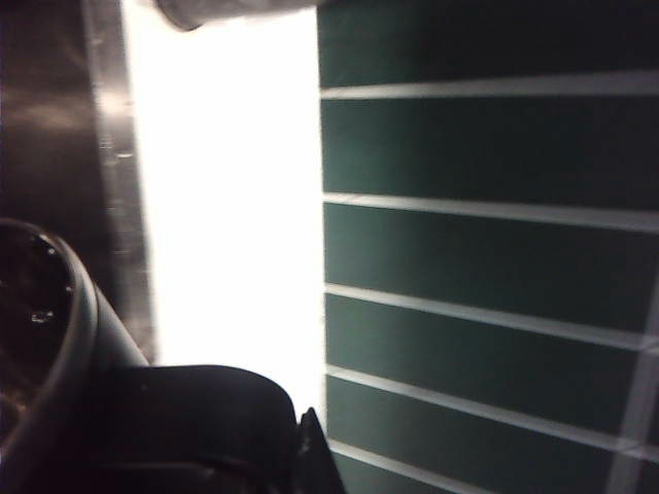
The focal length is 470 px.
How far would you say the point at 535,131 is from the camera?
0.953 feet

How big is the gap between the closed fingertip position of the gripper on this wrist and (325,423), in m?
0.354

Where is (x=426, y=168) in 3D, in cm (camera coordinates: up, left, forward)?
(5.4, -6.4, 32.8)

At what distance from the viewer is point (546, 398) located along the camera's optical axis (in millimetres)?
331

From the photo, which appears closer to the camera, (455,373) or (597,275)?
(597,275)

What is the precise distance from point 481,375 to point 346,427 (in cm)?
13.8

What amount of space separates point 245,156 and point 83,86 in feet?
0.457

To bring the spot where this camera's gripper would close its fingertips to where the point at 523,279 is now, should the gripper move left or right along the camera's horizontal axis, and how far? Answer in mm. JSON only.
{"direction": "right", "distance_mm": 136}

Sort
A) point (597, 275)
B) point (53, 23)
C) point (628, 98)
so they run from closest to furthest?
point (53, 23) < point (628, 98) < point (597, 275)

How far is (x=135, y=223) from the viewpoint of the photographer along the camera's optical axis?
27.2cm

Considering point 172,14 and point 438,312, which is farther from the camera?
point 438,312

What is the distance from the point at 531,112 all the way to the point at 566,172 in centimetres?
4.2

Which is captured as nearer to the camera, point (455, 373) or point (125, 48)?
point (125, 48)

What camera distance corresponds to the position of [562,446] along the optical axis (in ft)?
1.096

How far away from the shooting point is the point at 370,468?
1.371ft

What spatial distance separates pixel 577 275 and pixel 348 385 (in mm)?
205

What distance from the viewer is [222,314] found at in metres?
0.366

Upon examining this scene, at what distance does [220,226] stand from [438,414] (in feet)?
0.736

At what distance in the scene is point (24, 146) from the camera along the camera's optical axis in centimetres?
27.0

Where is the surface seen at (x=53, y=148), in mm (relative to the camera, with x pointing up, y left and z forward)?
(54, 156, 260)

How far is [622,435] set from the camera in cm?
31.6

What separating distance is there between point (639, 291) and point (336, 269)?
0.208m

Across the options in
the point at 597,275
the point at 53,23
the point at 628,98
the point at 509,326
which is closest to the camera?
the point at 53,23

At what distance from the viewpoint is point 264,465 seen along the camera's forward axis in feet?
0.256

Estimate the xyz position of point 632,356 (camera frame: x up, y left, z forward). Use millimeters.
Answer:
(-71, -190, 301)

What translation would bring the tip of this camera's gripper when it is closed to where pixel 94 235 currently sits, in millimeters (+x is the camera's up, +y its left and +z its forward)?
(43, 126, 168)

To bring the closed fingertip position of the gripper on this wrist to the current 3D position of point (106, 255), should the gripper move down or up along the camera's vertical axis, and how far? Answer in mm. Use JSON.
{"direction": "up", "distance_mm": 31}
